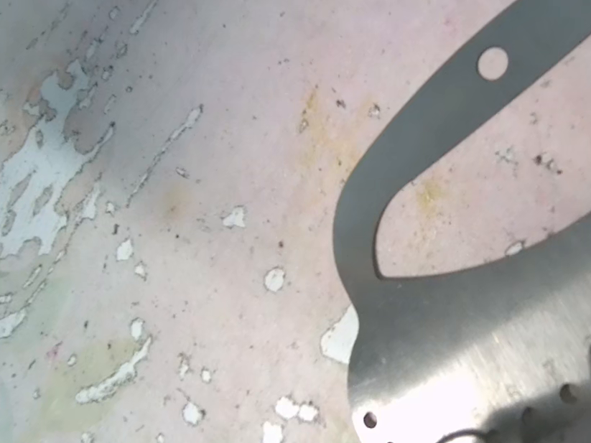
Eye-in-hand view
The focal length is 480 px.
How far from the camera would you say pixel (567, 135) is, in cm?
Looks like 10.0 centimetres.
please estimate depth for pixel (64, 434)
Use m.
Roughly 0.196 metres from the viewpoint.
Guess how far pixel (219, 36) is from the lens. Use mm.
170 millimetres from the camera.
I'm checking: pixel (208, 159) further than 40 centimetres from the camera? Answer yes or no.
No
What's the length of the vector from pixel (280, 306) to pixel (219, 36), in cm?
My estimate is 8.4 centimetres.
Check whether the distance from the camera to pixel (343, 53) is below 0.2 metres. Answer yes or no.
Yes
